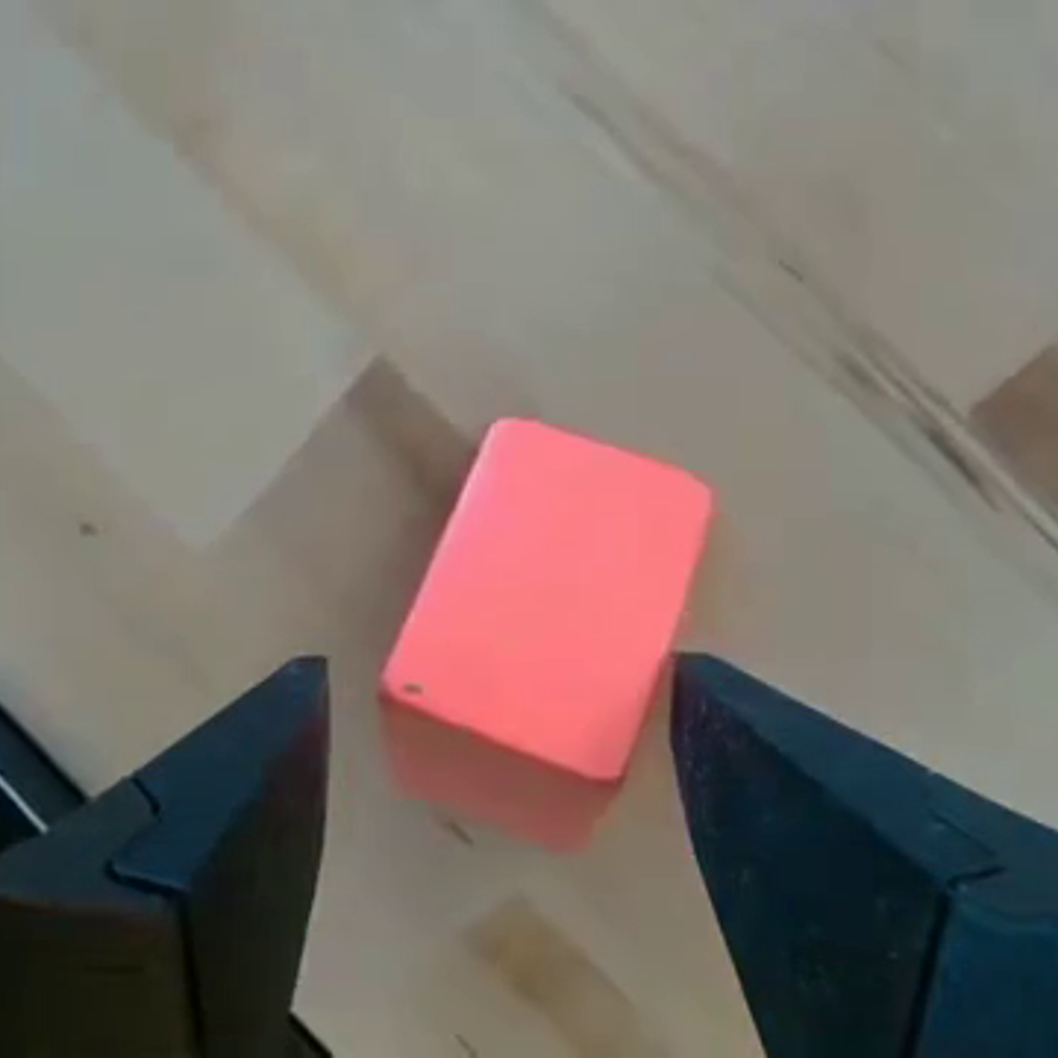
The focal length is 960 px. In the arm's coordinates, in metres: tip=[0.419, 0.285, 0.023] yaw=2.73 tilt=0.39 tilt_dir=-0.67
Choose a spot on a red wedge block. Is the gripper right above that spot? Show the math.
Red wedge block: pixel (551, 598)
Where the gripper would land: (514, 693)
Gap right in the picture ≈ 0.003 m
Gap up in the picture ≈ 0.010 m
Picture right, in the arm's axes = (cos(yaw), sin(yaw)) = (cos(2.73), sin(2.73)) = (-0.916, 0.400)
Picture up, in the arm's axes = (-sin(yaw), cos(yaw)) = (-0.400, -0.916)
Move = gap right · picture right + gap up · picture up = 0.003 · (-0.916, 0.400) + 0.010 · (-0.400, -0.916) = (-0.007, -0.008) m
Goal = tip + move = (0.419, 0.285) + (-0.007, -0.008) = (0.412, 0.277) m
Length of the move = √((-0.007)² + (-0.008)²) = 0.011 m
Lined up (within 0.02 m)? 0.011 < 0.02, so yes
